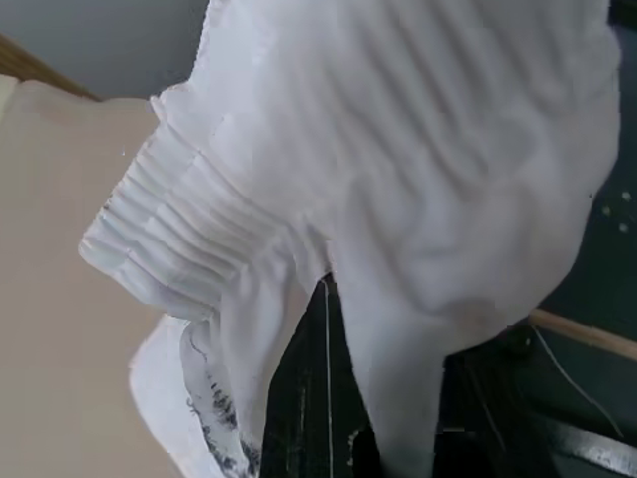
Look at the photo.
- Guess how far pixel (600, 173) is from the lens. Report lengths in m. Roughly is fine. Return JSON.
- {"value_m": 0.08}
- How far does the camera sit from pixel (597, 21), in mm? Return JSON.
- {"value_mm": 75}
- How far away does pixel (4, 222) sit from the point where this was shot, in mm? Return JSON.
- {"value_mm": 460}
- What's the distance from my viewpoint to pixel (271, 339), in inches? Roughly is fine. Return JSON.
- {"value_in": 4}
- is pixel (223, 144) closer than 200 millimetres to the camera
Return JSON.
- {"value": true}
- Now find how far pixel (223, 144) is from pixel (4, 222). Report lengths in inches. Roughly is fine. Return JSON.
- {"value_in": 17}
